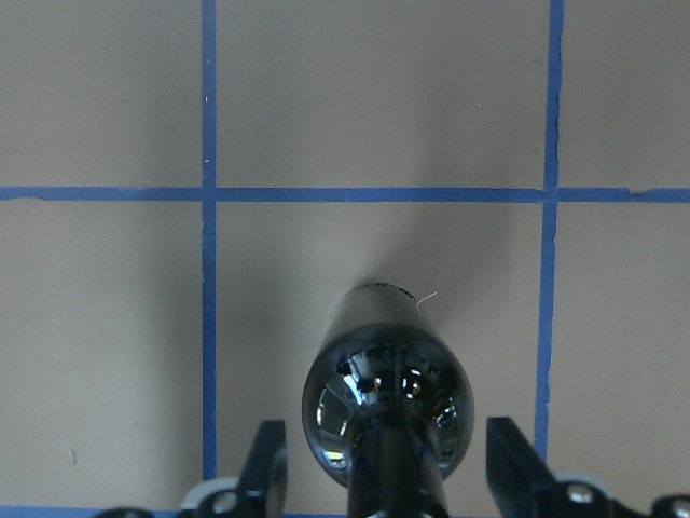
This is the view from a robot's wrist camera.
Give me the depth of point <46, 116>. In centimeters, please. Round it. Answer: 36 cm.
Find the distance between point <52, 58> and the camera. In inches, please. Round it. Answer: About 14 in.
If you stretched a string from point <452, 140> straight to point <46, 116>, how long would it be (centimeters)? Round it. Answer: 29 cm or so.
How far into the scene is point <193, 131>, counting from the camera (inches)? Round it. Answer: 14 in from the camera.
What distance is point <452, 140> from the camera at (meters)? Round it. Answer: I'd say 0.35 m.
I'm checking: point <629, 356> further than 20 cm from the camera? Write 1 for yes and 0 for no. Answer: 1
